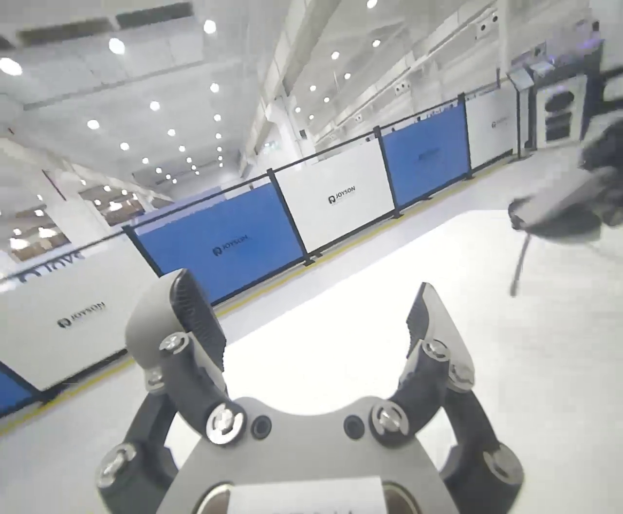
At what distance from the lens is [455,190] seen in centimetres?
251.8

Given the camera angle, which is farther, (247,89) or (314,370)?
(247,89)

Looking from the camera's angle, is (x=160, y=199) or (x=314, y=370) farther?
(x=160, y=199)

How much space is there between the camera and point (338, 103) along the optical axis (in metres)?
6.309

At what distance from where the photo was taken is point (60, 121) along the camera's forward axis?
409.6 cm

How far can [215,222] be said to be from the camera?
86.05 inches

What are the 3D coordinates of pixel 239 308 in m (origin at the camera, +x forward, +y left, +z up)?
(2.151, 0.641, -0.364)

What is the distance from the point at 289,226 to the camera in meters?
2.449

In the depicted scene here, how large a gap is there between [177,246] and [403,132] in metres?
2.528

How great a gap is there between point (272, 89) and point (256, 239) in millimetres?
5351

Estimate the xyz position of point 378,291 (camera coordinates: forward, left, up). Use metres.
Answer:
(0.479, -0.158, -0.045)

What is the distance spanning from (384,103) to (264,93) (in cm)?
319.8

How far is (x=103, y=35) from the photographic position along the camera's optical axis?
3.191m

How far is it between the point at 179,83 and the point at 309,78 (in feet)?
10.211

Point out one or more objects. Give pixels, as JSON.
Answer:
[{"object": "zip tie", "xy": [520, 264]}]

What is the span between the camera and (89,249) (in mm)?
2046

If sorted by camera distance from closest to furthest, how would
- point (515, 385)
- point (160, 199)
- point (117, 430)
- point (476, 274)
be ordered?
point (515, 385)
point (476, 274)
point (117, 430)
point (160, 199)

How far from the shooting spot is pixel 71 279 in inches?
72.84
